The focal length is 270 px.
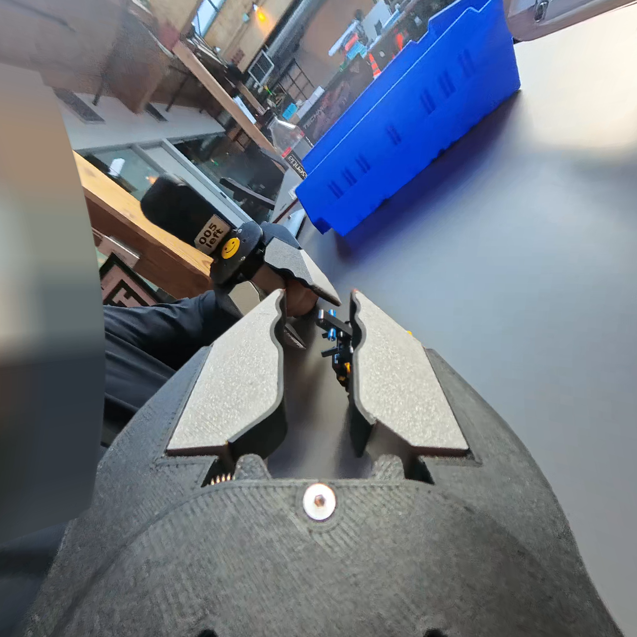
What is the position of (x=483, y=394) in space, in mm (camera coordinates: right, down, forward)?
(91, 42, 147)

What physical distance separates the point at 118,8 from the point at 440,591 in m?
5.88

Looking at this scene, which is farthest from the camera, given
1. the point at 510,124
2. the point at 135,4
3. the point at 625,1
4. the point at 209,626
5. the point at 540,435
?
the point at 135,4

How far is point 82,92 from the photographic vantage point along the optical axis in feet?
12.13

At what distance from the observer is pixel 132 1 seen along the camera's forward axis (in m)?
3.33

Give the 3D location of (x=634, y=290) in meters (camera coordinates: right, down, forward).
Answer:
(0.150, -0.013, 0.127)

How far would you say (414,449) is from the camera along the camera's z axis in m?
0.06

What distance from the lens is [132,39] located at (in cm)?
378.4

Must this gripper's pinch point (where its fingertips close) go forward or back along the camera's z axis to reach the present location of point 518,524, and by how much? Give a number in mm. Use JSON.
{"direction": "back", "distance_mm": 102}

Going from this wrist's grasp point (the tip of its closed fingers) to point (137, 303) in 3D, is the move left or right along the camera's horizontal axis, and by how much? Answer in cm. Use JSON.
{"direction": "left", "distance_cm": 58.3}

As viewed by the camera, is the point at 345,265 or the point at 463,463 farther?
the point at 345,265

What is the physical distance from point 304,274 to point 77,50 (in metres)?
5.56

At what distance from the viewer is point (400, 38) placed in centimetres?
347.7

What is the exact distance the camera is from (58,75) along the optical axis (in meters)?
3.38

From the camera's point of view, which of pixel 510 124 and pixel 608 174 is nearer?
pixel 608 174

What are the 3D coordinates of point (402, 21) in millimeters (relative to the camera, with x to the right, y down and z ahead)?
(1051, -3730, 3352)

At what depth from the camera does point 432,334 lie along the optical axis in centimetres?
19.4

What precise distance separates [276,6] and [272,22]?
0.21 m

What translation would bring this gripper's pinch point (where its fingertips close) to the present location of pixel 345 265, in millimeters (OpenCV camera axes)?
(36, -57, 208)

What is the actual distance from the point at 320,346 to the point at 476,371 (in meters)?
0.16

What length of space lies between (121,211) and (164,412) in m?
1.16

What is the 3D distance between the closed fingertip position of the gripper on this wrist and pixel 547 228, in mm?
163

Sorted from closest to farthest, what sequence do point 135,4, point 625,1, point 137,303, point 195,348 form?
point 625,1, point 195,348, point 137,303, point 135,4

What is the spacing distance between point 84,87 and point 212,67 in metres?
2.29

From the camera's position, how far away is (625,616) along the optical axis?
82 mm

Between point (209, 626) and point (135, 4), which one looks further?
point (135, 4)

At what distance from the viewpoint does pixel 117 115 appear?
12.979 feet
